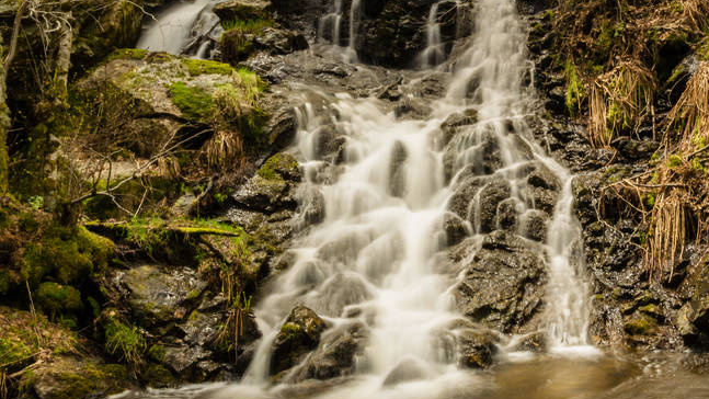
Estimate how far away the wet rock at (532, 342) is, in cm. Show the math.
Edge pixels: (515, 346), (546, 346)
Actual size: about 29.8 cm
Size in the image = 546 - 515 = 31 px
Focal length: about 490 px
Distance = focal length * actual size / size in the image = 490 * 29.8 / 31 = 471.0 cm
